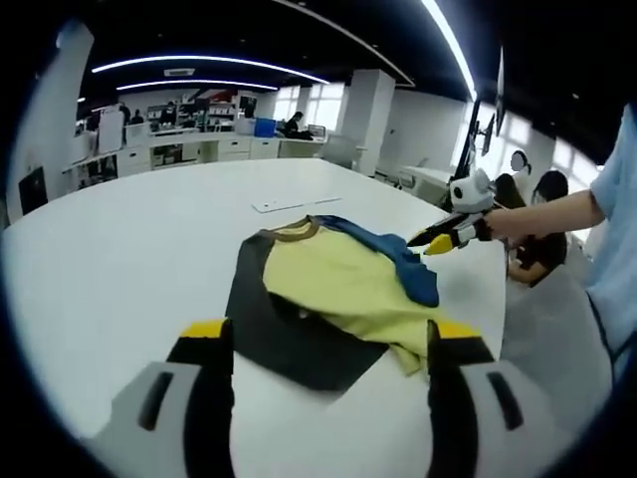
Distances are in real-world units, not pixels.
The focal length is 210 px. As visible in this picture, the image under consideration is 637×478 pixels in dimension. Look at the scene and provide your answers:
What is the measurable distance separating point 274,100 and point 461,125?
592.3 cm

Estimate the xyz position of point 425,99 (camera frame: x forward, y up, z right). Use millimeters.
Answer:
(3760, 3185, 2286)

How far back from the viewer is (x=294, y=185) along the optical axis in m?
0.708

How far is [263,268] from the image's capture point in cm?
31.3

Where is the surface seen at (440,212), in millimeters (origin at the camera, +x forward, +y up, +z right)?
(797, 96, 478)

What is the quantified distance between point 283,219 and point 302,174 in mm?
440

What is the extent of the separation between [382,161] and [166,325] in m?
5.339

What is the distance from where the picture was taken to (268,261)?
330mm

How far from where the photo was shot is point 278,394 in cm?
15.7

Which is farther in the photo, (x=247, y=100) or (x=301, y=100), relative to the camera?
(x=301, y=100)

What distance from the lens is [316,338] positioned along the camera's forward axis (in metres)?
0.224

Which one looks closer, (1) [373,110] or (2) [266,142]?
(2) [266,142]

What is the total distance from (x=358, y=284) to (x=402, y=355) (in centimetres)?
13.0

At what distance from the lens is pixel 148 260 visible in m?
0.263

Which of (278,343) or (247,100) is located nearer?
(278,343)

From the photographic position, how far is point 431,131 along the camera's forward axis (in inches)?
154.85

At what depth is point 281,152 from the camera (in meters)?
2.590

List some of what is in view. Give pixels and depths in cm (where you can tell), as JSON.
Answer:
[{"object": "black side panel", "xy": [289, 334], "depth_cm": 22.2}, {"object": "yellow shirt", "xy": [343, 290], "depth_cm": 29.5}, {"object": "strip", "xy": [281, 205], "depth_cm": 53.9}, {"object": "blue sleeve", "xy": [403, 265], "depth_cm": 36.0}, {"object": "white table", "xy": [129, 239]}]
